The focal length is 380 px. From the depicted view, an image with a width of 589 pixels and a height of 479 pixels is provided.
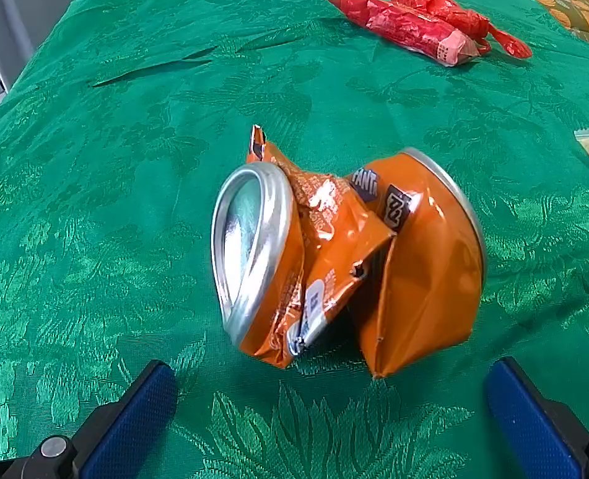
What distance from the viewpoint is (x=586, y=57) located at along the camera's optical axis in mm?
267

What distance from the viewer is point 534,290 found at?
0.385 feet

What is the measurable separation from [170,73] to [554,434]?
286 millimetres

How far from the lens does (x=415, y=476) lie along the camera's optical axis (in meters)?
0.09

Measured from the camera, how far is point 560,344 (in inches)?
4.05

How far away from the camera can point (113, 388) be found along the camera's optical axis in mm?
109

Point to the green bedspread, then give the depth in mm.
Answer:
(271, 95), 211 mm

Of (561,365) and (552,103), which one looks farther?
(552,103)

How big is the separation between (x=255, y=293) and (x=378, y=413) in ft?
0.17

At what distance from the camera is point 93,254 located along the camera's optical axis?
0.479ft

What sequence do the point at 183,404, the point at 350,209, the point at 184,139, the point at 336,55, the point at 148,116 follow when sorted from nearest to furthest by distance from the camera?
the point at 350,209 → the point at 183,404 → the point at 184,139 → the point at 148,116 → the point at 336,55

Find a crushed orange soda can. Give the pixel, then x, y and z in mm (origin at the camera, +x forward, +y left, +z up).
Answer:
(347, 269), at (78, -11, -6)

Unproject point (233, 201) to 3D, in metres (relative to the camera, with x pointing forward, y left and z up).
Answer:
(0.109, 0.018, 0.011)

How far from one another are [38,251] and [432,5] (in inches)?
12.19

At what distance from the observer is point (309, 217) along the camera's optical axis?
92 mm

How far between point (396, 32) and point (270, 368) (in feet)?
0.82

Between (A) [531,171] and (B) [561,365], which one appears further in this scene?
(A) [531,171]

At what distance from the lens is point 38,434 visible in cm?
9.9

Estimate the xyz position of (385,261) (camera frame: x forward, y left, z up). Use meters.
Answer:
(0.077, -0.019, -0.005)
